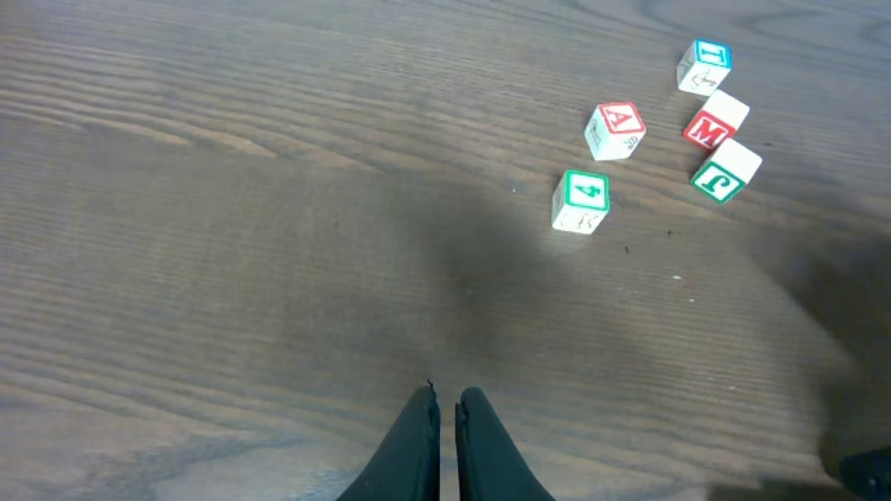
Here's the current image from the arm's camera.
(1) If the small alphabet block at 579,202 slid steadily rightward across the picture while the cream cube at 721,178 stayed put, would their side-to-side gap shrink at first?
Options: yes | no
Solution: yes
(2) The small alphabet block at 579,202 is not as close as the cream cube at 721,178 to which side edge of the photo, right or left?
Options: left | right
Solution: right
